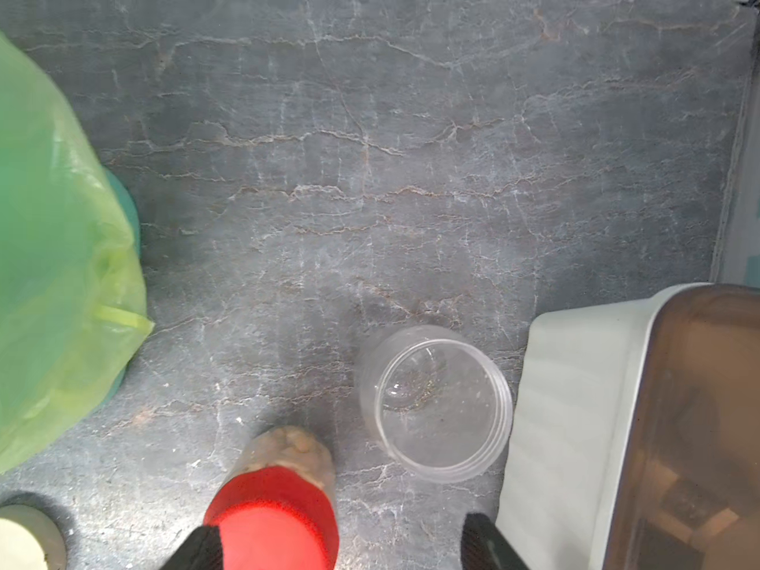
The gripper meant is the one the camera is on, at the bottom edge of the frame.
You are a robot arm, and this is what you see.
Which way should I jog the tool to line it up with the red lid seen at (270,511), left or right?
Left

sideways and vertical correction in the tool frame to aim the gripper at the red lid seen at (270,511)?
30 mm left; 59 mm down

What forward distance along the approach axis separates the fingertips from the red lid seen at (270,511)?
Approximately 63 mm

